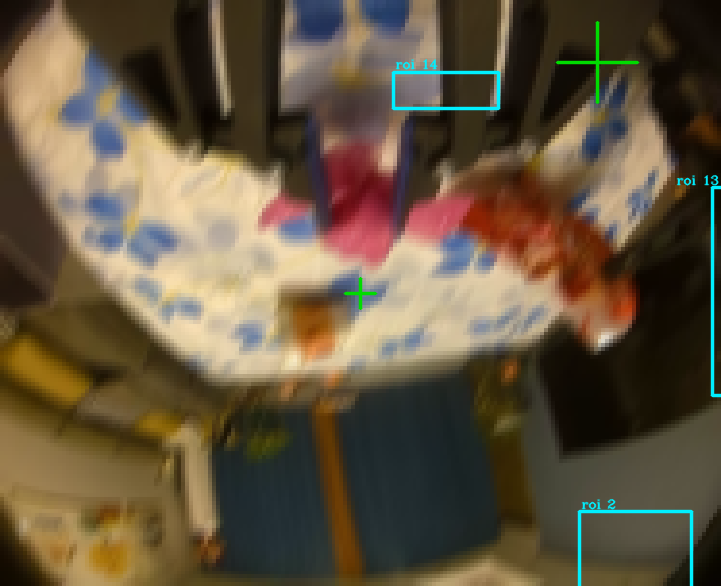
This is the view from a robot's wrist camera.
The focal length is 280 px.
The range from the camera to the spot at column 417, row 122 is 2.5 in.
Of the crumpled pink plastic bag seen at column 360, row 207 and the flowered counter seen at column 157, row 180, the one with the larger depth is the flowered counter.
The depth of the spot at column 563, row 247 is 7.3 in.
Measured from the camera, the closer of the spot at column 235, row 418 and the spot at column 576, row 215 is the spot at column 576, row 215.
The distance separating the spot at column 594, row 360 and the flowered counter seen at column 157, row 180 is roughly 74.0 in.
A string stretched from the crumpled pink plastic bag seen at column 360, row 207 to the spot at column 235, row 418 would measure 109.9 in.
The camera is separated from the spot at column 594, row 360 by 46.2 in.
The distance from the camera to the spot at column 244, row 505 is 87.2 in.
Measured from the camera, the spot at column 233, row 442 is 85.8 in away.
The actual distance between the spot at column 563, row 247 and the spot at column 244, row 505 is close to 137.4 in.
